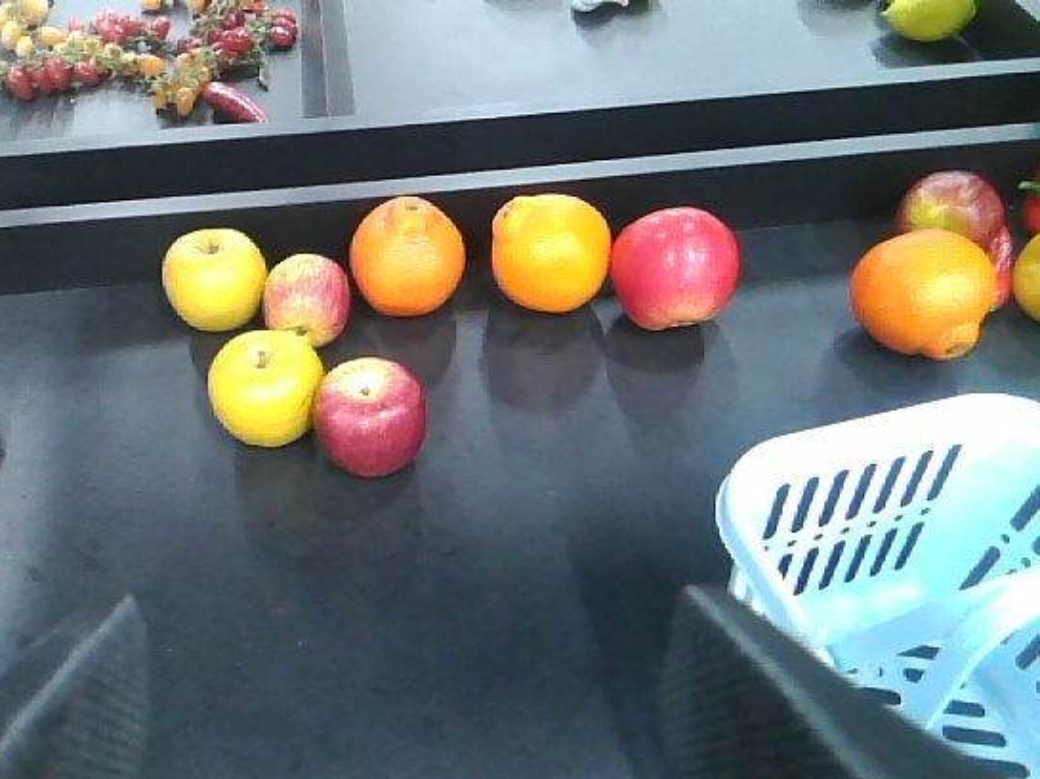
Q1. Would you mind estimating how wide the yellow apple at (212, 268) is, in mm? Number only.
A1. 76

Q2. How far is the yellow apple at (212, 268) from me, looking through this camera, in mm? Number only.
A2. 705

